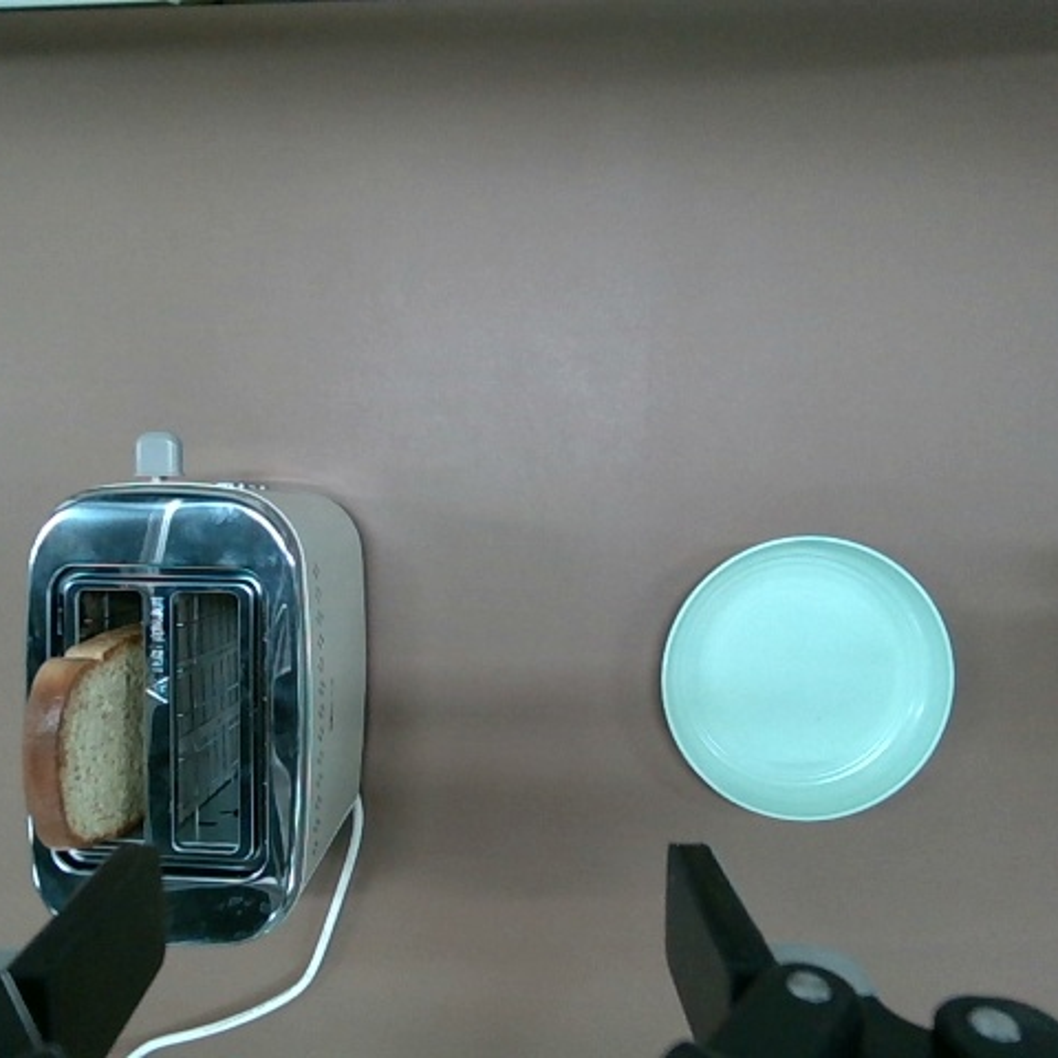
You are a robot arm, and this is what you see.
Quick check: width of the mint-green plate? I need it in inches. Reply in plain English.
I'd estimate 8 inches.
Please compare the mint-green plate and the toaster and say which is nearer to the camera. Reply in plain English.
Should be the toaster.
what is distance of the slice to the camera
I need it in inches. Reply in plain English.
That's 17 inches.
